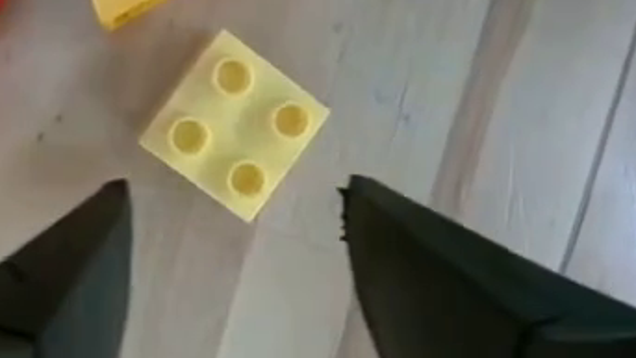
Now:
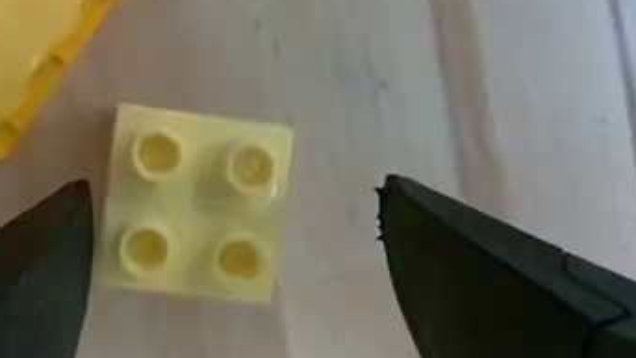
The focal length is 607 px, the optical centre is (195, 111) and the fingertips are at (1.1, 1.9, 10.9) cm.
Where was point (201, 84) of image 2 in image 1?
[280, 46]
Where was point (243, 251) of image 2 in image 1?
[251, 176]
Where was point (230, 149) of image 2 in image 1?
[282, 101]
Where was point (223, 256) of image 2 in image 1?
[236, 171]
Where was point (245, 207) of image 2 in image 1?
[270, 145]
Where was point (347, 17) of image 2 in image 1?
[406, 54]
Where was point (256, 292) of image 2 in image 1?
[244, 209]
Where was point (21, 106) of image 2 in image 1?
[142, 2]
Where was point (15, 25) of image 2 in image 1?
out of view
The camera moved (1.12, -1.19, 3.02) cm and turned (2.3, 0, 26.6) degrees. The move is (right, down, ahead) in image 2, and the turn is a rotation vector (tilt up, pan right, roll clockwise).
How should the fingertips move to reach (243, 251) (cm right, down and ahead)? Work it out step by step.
Match in image 1: (251, 176)
Lens distortion: small
With the camera's turn undone = (251, 176) rotated by (-2.3, 0, -26.6) degrees = (280, 168)
Parallax in y = 168 - 251 = -83 px
Pixels from centre = 168 - 111 = 57 px
Depth = (focal length · move down - pixels from centre · move ahead) / parallax = (607 · (-1.19) - 57 · 3.02) / (-83) = (-722.33 - 172.14) / (-83) = -894.47 / (-83) = 10.8 cm
Right of the camera = (x - centre x) · depth / focal length = (243 - 195) · 10.8 / 607 = 0.9 cm
Down from the camera = (y - centre y) · depth / focal length = (251 - 111) · 10.8 / 607 = 2.5 cm
Offset = (right, down, depth) - fingertips = (0.9, 2.5, 10.8) - (1.1, 1.9, 10.9) = (-0.2, 0.6, -0.1) cm
Between the fingers? yes
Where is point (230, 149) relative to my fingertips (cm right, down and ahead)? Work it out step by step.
Match in image 1: (282, 101)
Lens distortion: small
With the camera's turn undone = (282, 101) rotated by (-2.3, 0, -26.6) degrees = (274, 87)
Parallax in y = 87 - 149 = -62 px
Pixels from centre = 87 - 111 = -24 px
Depth = (focal length · move down - pixels from centre · move ahead) / parallax = (607 · (-1.19) - (-24) · 3.02) / (-62) = (-722.33 - (-72.48)) / (-62) = -649.85 / (-62) = 10.5 cm
Right of the camera = (x - centre x) · depth / focal length = (230 - 195) · 10.5 / 607 = 0.6 cm
Down from the camera = (y - centre y) · depth / focal length = (149 - 111) · 10.5 / 607 = 0.7 cm
Offset = (right, down, depth) - fingertips = (0.6, 0.7, 10.5) - (1.1, 1.9, 10.9) = (-0.5, -1.2, -0.4) cm
Between the fingers? maybe
